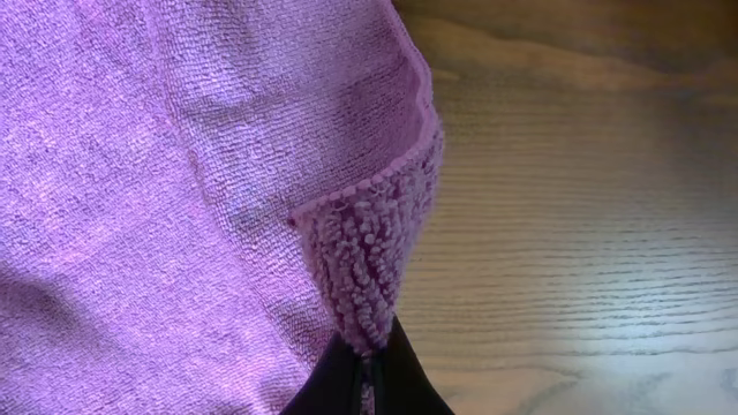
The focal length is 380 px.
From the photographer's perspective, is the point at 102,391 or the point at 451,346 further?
the point at 451,346

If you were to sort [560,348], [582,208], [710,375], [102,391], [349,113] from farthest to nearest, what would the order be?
[710,375], [560,348], [582,208], [102,391], [349,113]

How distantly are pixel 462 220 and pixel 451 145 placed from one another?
0.133ft

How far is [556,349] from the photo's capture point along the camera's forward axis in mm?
234

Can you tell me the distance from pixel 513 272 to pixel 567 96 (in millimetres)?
98

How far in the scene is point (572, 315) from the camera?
8.99 inches

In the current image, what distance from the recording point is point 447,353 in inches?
8.63

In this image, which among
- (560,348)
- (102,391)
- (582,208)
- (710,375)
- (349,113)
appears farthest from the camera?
(710,375)

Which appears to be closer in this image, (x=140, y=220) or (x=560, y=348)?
(x=140, y=220)

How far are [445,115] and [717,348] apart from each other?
26.4 centimetres

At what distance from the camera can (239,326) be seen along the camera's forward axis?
0.169 meters

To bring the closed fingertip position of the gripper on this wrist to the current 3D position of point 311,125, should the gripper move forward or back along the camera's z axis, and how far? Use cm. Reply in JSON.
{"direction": "forward", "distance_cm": 4.8}

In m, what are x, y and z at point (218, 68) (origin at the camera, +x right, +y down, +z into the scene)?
(-0.054, -0.051, 0.137)

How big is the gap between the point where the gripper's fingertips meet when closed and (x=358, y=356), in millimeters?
25

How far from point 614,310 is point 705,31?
0.533 ft

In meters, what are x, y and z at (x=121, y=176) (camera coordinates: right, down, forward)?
(-0.099, -0.012, 0.151)

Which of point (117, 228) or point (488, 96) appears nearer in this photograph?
point (117, 228)

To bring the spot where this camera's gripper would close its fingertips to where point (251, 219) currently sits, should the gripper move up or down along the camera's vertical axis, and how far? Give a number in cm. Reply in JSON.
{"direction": "up", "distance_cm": 2.9}

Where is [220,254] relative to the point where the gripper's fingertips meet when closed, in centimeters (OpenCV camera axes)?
(-6.1, -1.5, 6.2)

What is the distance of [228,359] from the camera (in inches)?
6.92

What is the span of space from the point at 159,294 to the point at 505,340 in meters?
0.190

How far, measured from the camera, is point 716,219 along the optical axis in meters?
0.228

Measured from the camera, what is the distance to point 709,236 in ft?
0.756

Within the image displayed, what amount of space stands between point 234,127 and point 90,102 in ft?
0.187

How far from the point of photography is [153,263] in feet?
0.526

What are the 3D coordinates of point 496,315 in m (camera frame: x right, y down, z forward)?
(0.076, 0.064, 0.218)

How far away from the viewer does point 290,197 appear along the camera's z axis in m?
0.144
